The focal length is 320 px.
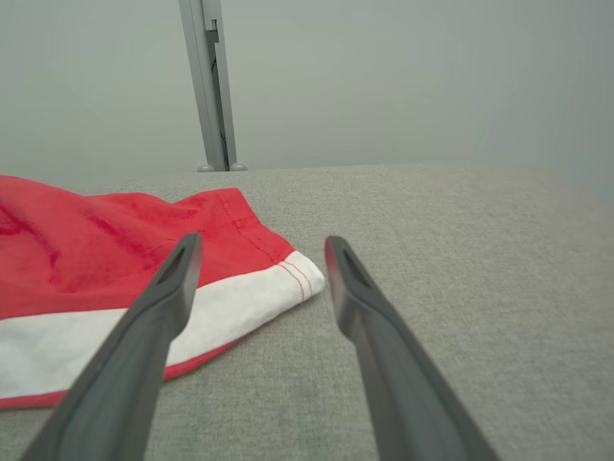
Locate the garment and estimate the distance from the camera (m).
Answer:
(19, 268), 0.152 m

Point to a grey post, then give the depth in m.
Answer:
(210,84), 0.557 m

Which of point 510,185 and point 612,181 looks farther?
point 612,181

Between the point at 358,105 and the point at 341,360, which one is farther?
the point at 358,105

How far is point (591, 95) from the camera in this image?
1.980ft

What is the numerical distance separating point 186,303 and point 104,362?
0.084ft

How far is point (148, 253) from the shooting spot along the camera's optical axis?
0.180 meters

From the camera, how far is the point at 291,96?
57.4 centimetres

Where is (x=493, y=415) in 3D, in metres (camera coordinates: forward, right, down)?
(0.146, 0.083, 0.082)

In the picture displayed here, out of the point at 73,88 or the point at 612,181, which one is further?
the point at 612,181

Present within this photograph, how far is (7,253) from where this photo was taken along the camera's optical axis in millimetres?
161

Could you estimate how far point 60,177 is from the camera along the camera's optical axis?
2.031ft

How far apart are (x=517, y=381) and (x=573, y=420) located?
0.025m

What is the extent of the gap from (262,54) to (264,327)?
20.04 inches

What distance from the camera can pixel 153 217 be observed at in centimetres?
21.4

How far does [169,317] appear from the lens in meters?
0.075

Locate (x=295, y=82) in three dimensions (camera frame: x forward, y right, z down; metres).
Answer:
(0.561, -0.022, -0.267)

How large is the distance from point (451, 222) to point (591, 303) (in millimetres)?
99

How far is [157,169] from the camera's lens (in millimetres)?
631
